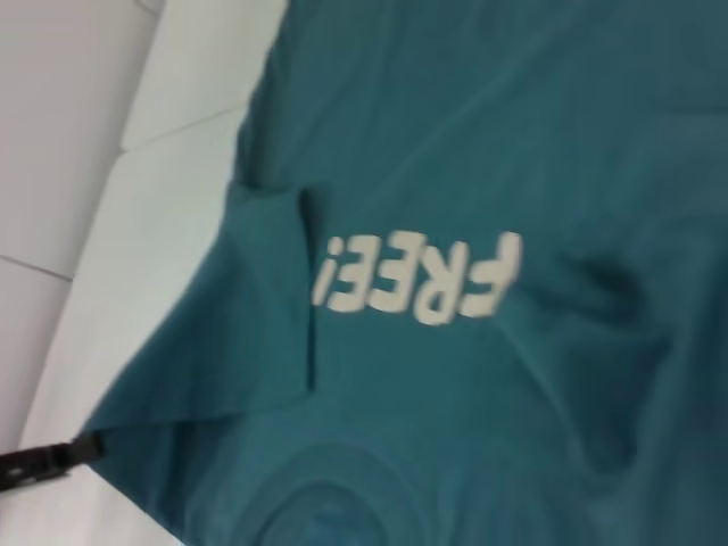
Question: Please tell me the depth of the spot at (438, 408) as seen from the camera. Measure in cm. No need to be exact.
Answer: 38

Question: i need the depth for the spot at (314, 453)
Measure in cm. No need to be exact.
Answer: 44

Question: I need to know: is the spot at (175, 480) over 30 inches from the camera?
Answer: Nope.

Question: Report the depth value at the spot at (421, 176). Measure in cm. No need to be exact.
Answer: 45

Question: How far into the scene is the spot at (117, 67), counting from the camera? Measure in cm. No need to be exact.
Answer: 94

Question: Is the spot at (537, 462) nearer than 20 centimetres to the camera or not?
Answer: Nope.

